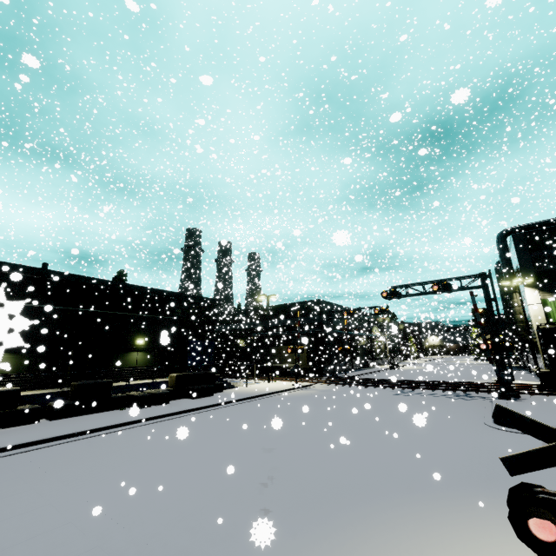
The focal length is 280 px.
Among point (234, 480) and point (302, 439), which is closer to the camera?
point (234, 480)

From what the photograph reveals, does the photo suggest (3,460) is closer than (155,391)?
Yes

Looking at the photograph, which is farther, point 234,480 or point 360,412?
point 360,412

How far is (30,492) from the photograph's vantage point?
7742mm

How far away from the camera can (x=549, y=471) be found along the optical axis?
27.7 ft

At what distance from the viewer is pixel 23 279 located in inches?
907

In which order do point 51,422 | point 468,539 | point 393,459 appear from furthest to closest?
1. point 51,422
2. point 393,459
3. point 468,539

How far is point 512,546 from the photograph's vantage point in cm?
529

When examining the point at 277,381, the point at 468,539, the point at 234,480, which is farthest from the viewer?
the point at 277,381

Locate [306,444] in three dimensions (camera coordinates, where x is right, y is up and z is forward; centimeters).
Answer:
(115, -676, 1129)

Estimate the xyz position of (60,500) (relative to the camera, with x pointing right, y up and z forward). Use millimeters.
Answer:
(-5682, -5818, 7258)

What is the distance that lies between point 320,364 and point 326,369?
64.8 inches

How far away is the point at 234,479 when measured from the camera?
27.1 feet

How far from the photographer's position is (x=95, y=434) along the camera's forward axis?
12.9m

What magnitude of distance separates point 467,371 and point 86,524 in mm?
52972

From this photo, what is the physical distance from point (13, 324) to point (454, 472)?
11481 millimetres

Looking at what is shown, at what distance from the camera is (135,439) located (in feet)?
40.7

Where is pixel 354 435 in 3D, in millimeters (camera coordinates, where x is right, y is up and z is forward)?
(3403, -6979, 12305)

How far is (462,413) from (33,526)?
19.0 meters

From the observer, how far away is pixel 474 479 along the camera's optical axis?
26.2 feet

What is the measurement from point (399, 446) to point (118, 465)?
10.3m

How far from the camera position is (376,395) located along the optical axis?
2288 cm

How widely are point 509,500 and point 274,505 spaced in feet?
19.8
